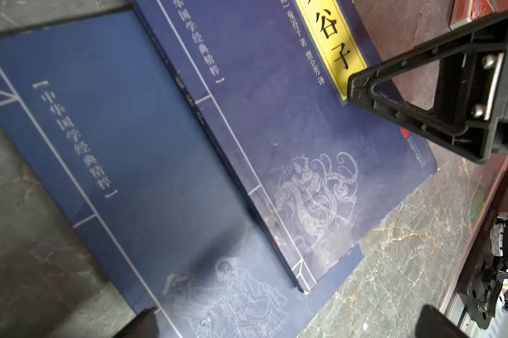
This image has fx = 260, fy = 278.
Prompt: Is the navy book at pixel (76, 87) at a smaller or larger distance from the camera than the small red box at pixel (474, 7)? Say closer or farther.
Response: Closer.

Prompt: To place the small red box at pixel (474, 7) at the horizontal centre of the image, should we move it left or right?
Response: Left.

Prompt: To line up sideways with the navy book, should the gripper move to the left or to the right?
Response: Left.

Prompt: To put the navy book at the small red box at pixel (474, 7), which way in the frame must it move? Answer with up or down.
Response: Up.

